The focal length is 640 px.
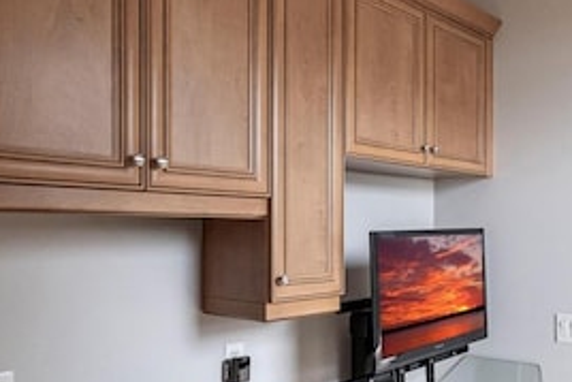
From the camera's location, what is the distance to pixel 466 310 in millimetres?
2435

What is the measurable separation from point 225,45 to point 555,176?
1500 millimetres

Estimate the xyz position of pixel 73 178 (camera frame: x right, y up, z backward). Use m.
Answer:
(-0.44, 0.02, -1.50)

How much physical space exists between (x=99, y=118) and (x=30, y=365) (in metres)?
0.67

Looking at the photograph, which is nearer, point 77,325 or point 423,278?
point 77,325

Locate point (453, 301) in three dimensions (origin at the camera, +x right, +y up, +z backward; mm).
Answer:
(653, -431, -2375)

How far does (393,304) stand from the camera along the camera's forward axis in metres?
2.12

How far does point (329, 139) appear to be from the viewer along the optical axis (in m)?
2.04

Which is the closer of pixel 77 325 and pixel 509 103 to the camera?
pixel 77 325

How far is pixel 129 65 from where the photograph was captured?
63.0 inches

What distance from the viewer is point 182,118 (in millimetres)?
1688

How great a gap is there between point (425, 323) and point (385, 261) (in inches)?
13.0

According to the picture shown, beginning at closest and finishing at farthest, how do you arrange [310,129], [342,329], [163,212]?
[163,212]
[310,129]
[342,329]

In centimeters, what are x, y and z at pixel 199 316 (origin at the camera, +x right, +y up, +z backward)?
(-26, -40, -207)

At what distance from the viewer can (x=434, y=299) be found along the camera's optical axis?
2.28 m

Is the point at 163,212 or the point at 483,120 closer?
the point at 163,212

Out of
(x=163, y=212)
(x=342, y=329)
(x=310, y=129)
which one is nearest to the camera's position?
(x=163, y=212)

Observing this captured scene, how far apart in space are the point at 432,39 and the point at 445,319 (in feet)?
3.53

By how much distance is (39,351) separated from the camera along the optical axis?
175 cm

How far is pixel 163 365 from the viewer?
1971mm

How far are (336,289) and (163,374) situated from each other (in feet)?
1.89

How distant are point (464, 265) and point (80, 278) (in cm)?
140

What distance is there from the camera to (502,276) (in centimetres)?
269
